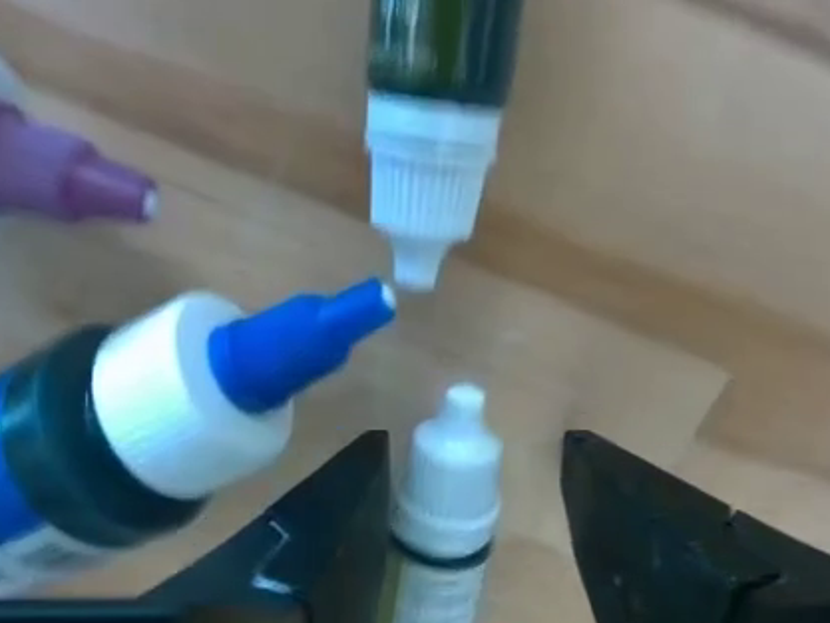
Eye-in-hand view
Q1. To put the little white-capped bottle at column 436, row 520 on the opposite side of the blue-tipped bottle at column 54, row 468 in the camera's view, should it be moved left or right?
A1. left

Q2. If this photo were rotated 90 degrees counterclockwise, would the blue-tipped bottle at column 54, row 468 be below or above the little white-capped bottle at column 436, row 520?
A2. below

